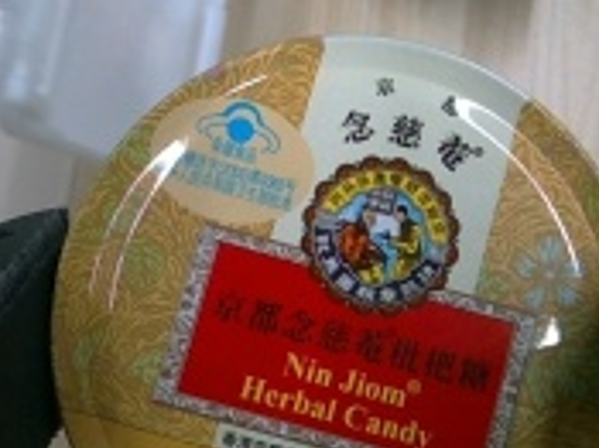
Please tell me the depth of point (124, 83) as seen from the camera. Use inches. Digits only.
6.2
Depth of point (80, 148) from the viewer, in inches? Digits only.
5.8
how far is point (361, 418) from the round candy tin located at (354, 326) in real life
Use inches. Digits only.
0.4
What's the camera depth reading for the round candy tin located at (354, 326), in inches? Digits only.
3.2
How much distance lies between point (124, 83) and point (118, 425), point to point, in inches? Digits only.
3.7
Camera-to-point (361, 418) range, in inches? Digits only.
3.2
